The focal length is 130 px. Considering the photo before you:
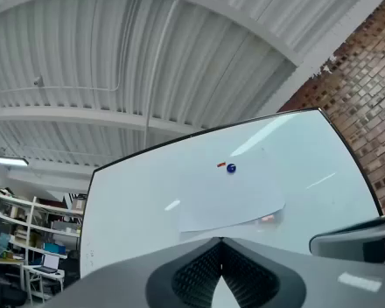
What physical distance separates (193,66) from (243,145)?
1484 mm

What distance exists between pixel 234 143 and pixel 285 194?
0.769 ft

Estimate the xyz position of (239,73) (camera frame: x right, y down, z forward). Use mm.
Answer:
(543, -1042, 1492)

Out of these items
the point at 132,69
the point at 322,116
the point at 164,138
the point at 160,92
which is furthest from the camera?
the point at 164,138

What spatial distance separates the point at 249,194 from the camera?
0.33m

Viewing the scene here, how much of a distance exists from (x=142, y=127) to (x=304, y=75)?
2235 mm

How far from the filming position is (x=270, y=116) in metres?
0.44

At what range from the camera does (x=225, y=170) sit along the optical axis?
397mm

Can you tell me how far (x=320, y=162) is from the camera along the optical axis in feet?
0.92

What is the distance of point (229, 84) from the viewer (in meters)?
1.64

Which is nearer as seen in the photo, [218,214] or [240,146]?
[218,214]

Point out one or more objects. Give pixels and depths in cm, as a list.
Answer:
- sheet (233, 198): 34.0 cm

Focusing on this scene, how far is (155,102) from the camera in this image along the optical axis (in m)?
1.91

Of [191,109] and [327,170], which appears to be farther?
[191,109]

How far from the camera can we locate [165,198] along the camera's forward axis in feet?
1.43

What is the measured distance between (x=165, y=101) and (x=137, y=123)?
536 mm

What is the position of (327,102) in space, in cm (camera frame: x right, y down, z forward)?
(101.3, -45.2, 68.3)

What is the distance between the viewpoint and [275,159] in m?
0.35
